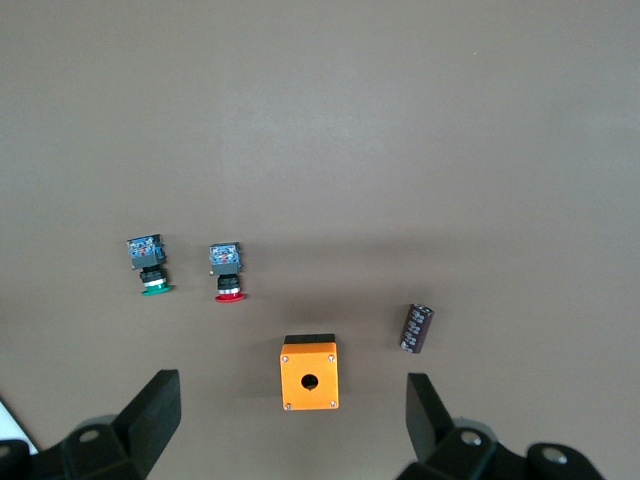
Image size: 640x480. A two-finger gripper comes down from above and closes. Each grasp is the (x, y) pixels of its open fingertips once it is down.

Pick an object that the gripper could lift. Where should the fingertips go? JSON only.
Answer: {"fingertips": [[277, 371], [343, 368]]}

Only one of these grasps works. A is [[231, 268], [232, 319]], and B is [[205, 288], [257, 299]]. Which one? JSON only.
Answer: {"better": "B", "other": "finger_hits_object"}

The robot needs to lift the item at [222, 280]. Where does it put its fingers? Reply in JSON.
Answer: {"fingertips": [[206, 271], [250, 269]]}

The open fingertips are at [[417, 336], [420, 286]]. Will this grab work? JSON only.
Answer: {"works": false, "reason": "finger_hits_object"}

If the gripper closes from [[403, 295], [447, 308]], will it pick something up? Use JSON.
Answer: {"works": false, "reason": "slips"}

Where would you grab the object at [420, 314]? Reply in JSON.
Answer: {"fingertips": [[398, 322], [430, 331]]}

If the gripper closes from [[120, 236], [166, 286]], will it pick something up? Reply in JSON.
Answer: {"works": false, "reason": "finger_hits_object"}

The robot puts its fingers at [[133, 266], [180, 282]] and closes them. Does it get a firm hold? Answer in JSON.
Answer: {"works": true}

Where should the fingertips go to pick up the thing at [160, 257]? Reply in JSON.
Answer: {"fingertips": [[131, 238], [175, 288]]}

